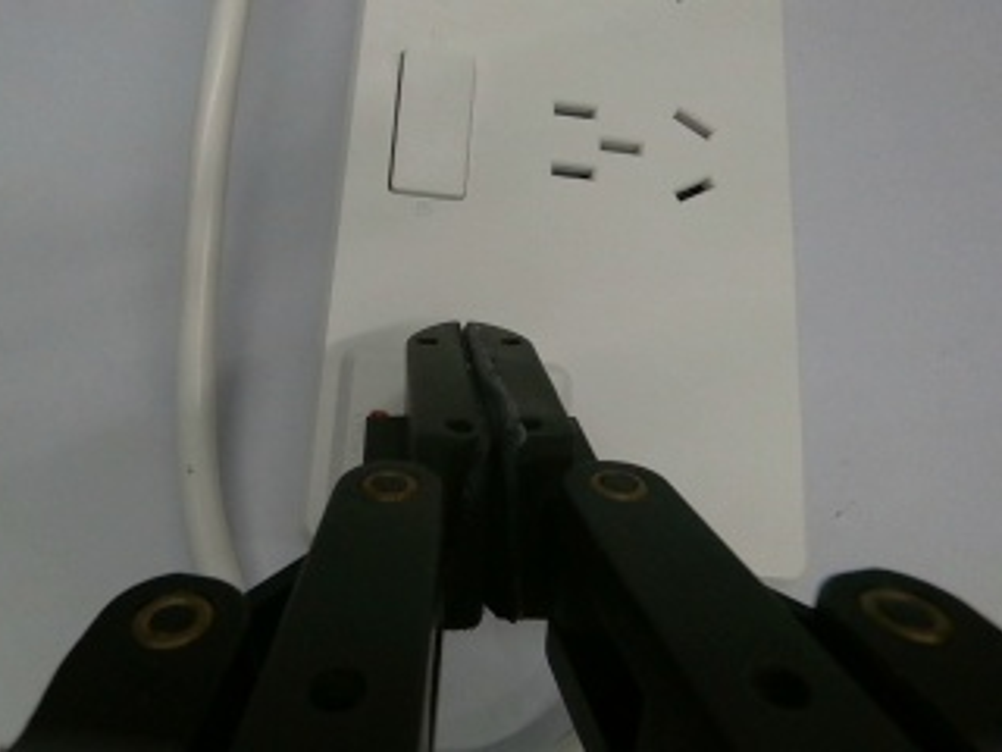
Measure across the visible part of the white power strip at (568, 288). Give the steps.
Physical size ≈ 8.4 cm
Edge pixels: (333, 288), (793, 288)
Apparent size = 793 - 333 = 460 px
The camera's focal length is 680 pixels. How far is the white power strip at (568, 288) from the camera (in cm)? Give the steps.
Depth = focal length × physical size / apparent size = 680 × 8.4 / 460 = 12.4 cm
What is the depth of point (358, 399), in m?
0.11
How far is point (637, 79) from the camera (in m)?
0.13
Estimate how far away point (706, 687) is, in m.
0.05
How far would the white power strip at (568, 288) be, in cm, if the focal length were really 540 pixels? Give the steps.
Depth = focal length × physical size / apparent size = 540 × 8.4 / 460 = 9.9 cm
